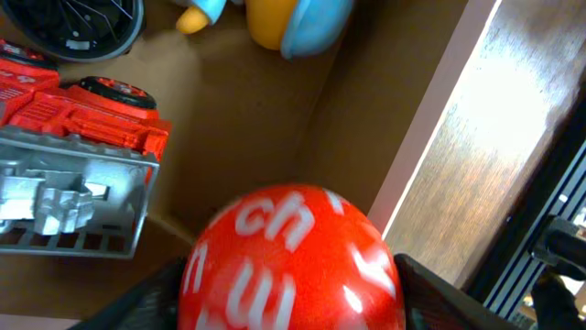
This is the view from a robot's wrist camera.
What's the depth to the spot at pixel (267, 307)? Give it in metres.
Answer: About 0.066 m.
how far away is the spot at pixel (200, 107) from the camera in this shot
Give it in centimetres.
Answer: About 17.3 cm.
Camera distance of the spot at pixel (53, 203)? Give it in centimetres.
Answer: About 9.1 cm.
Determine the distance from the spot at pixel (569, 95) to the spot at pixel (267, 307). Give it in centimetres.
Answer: About 34.7 cm.
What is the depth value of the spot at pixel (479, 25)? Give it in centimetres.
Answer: About 9.9 cm.
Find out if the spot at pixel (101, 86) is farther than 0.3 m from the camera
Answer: No.
